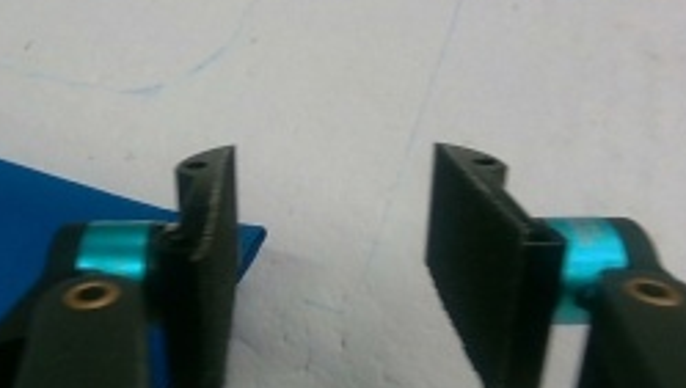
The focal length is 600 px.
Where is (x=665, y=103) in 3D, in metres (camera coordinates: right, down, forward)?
(0.093, -0.026, 0.186)

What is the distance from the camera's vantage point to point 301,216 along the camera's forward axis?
165 mm

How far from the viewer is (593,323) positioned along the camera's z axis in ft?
0.255

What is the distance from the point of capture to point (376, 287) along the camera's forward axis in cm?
15.2

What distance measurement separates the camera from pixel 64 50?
0.690ft

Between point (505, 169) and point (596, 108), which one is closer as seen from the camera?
point (505, 169)

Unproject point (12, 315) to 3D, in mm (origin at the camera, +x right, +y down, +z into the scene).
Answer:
(-40, 15, 69)

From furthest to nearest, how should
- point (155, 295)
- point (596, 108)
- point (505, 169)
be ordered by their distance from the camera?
point (596, 108), point (505, 169), point (155, 295)

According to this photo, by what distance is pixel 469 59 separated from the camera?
0.656 ft

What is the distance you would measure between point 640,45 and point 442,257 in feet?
0.437

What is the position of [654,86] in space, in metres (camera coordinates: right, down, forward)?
(0.092, -0.032, 0.190)

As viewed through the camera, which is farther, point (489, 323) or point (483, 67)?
point (483, 67)

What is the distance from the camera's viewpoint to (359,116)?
0.186 meters

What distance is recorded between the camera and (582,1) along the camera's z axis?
215mm

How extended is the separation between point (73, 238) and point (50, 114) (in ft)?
0.421

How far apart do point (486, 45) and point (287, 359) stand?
12.3cm

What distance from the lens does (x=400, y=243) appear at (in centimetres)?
16.0

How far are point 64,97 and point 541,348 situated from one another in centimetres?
17.3

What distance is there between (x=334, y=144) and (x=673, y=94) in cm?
10.1

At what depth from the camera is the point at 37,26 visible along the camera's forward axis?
22.0cm

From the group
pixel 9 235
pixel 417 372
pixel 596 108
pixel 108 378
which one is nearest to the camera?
pixel 108 378

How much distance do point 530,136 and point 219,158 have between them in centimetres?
10.9

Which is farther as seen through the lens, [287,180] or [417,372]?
[287,180]
